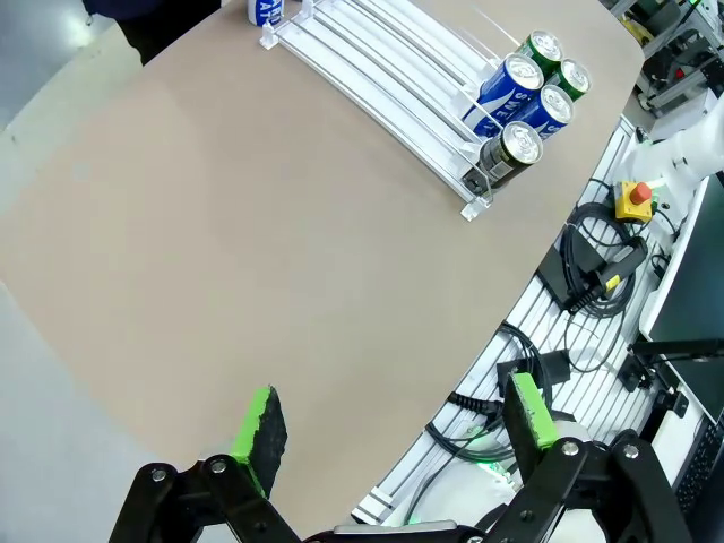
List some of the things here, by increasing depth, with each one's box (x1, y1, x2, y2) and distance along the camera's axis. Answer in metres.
blue soda can: [463, 53, 544, 137], 0.403 m
blue soda can: [511, 85, 574, 140], 0.406 m
green soda can: [516, 31, 563, 78], 0.419 m
green soda can: [546, 59, 592, 101], 0.422 m
white wire can rack: [260, 0, 502, 221], 0.527 m
black monitor: [648, 175, 724, 421], 0.688 m

